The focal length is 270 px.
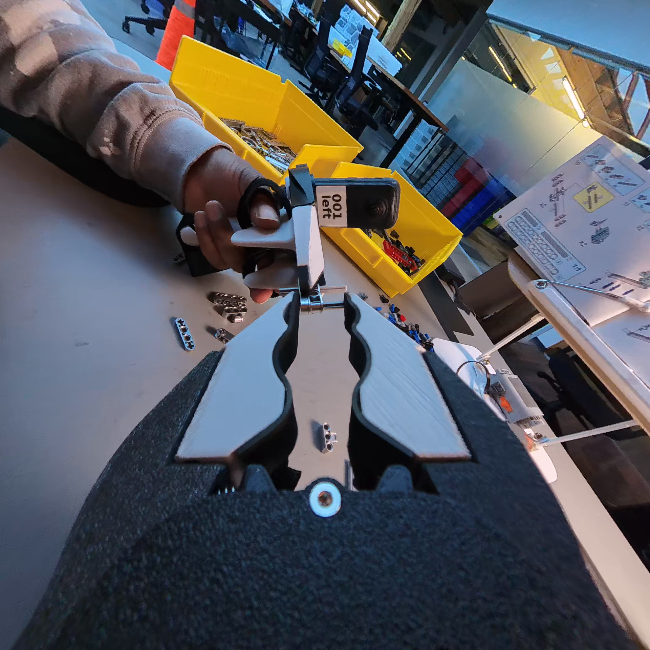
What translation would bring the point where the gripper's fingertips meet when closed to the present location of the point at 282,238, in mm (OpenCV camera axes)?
(-27, -41, 22)

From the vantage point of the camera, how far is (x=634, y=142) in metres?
3.366

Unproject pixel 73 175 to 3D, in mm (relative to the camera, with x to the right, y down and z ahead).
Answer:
(-234, -139, 254)

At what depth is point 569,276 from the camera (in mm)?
317

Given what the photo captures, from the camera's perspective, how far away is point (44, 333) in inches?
6.78

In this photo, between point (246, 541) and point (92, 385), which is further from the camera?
point (92, 385)

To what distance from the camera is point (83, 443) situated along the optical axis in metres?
0.152

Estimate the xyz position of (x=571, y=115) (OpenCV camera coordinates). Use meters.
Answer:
(3.293, -2.788, 3.636)

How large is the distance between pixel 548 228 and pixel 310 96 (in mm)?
4663

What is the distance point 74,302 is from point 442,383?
0.791ft

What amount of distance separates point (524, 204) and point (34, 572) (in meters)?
0.518

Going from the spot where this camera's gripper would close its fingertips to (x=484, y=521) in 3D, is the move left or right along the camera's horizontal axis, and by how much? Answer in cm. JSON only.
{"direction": "right", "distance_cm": 3.0}

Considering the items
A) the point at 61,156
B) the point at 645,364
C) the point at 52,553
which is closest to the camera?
the point at 52,553

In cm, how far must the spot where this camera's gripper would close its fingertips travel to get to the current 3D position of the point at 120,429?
14.6

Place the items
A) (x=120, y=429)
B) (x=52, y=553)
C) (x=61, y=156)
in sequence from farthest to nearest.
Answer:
(x=61, y=156)
(x=120, y=429)
(x=52, y=553)

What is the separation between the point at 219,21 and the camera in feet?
6.409

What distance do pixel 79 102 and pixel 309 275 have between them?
0.265 metres

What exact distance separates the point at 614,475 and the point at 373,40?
480.0 centimetres

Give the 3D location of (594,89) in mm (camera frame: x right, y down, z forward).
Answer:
(3514, -3076, 3558)

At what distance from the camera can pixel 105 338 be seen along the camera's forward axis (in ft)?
0.621

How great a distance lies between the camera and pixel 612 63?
3.156 m

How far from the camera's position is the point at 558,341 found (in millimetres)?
3187

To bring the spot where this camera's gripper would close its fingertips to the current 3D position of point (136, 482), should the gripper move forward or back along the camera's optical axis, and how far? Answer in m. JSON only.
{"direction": "back", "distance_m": 0.095}

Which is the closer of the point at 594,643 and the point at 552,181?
the point at 594,643

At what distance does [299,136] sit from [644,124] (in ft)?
16.891

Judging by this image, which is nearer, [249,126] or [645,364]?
[645,364]

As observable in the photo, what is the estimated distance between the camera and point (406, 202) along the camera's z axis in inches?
24.83
